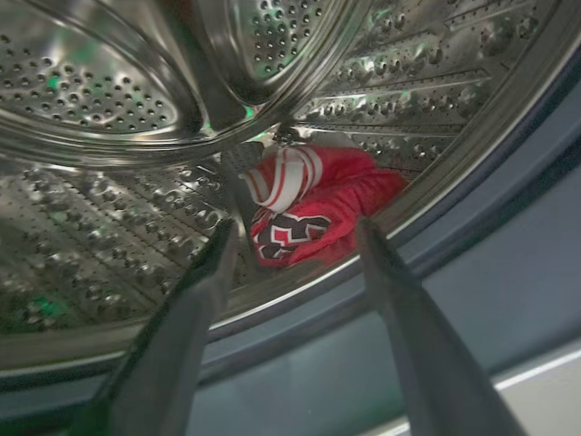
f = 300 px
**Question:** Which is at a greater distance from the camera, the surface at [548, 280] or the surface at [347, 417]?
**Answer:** In terms of distance to the camera, between the surface at [548, 280] and the surface at [347, 417] the larger belongs to the surface at [347, 417].

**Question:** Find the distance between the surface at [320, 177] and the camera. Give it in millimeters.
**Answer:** The distance between the lens and the surface at [320, 177] is 274 millimetres.

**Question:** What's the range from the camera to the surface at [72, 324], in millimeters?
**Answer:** The surface at [72, 324] appears at a camera distance of 196 millimetres.

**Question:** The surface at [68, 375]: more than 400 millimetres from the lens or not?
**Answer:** nope

